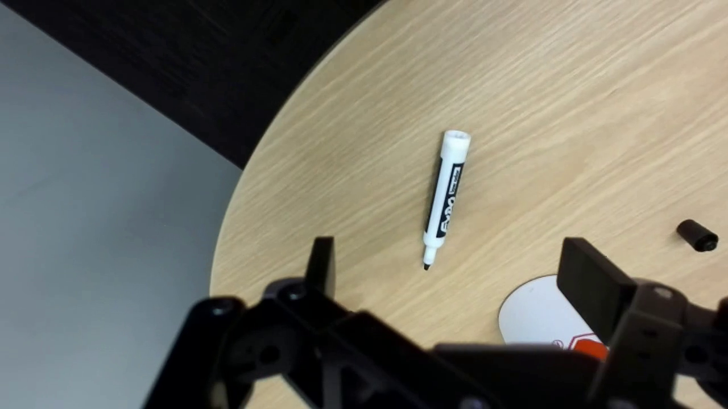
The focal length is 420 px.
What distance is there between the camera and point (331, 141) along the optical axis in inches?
11.72

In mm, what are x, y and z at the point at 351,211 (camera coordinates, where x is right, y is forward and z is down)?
(-13, 328, 4)

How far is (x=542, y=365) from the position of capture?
9.0 cm

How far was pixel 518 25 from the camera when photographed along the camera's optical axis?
265mm

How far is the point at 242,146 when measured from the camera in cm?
106.4

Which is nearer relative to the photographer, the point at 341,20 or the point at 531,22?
the point at 531,22

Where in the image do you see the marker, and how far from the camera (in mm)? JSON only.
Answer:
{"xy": [446, 193], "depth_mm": 305}

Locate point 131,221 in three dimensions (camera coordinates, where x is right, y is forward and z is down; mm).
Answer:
(-364, 644, 24)

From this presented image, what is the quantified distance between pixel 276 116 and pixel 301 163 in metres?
0.04

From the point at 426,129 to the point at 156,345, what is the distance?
1.482ft

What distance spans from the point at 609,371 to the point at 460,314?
32.3 centimetres

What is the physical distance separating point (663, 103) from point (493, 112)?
12.2cm

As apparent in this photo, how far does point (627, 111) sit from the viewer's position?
0.30 metres

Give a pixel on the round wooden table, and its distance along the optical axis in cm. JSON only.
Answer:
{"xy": [569, 113], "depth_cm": 29.8}

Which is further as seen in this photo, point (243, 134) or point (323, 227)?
point (243, 134)

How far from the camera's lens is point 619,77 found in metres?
0.29

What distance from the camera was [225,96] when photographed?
3.295 ft

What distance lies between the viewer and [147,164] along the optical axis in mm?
767

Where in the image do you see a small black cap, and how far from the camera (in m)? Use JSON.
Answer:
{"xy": [698, 235], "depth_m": 0.332}

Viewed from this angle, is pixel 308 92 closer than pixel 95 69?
Yes
